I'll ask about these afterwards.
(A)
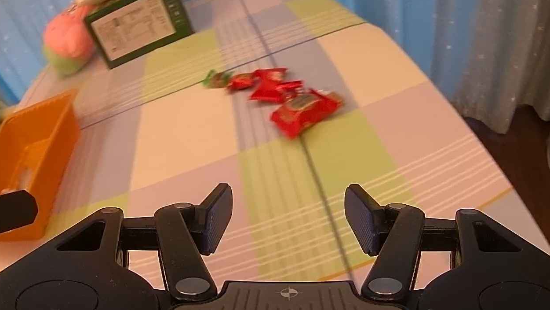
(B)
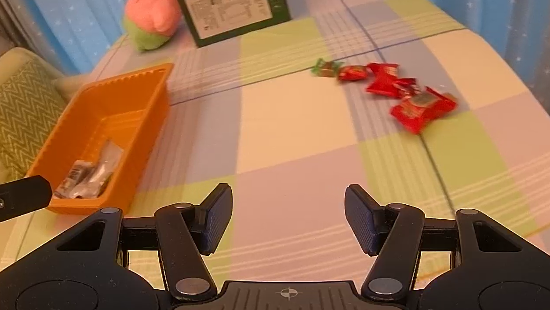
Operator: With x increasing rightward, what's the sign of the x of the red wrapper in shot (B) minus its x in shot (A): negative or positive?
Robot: positive
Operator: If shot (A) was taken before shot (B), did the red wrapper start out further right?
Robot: no
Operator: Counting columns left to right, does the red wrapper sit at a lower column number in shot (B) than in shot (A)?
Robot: no
